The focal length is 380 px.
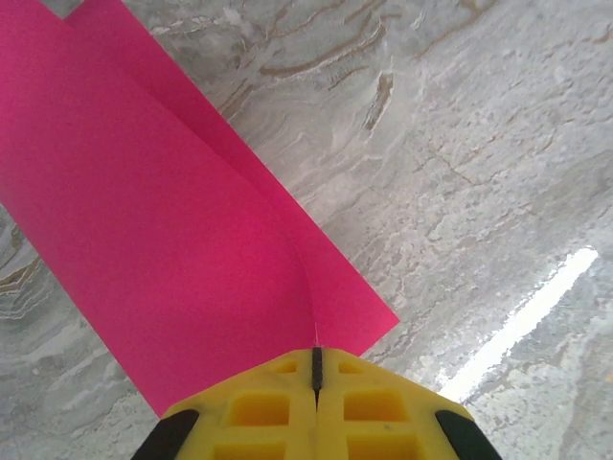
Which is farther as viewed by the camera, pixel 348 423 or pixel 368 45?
pixel 368 45

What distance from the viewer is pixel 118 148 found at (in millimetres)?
152

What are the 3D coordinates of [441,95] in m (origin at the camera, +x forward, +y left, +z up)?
(0.147, -0.051, 0.053)

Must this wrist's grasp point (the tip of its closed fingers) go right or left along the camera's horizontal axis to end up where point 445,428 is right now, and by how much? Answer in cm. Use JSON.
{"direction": "right", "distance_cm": 1.9}

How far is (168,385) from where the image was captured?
0.146m

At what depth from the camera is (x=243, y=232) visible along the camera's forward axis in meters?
0.148

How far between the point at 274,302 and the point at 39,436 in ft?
0.365

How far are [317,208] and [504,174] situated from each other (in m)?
0.073

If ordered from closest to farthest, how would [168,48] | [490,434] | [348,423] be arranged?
[348,423] < [490,434] < [168,48]

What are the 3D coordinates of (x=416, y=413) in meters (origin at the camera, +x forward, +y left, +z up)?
(0.061, -0.017, -0.030)

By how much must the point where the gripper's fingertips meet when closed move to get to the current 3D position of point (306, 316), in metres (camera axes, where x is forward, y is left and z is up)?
(0.052, 0.003, 0.002)

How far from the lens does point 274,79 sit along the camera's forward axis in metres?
0.153

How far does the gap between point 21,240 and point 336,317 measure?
13.6 cm

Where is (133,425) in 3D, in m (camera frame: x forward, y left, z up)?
(0.148, 0.071, -0.078)

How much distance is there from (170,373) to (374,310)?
8.3 centimetres

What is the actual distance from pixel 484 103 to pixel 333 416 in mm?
133

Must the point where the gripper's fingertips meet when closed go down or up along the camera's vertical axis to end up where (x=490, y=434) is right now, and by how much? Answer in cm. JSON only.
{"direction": "down", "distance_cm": 4.1}

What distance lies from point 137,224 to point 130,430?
82 millimetres

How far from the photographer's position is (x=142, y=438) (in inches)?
5.82

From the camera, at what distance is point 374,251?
14.6 cm

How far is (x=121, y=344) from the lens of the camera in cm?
14.8

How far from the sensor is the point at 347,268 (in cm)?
14.5

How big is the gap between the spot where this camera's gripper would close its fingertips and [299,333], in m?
0.052

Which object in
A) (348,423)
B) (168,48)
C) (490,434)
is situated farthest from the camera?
(168,48)

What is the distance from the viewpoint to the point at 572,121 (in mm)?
143

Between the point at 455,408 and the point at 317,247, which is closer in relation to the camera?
the point at 455,408
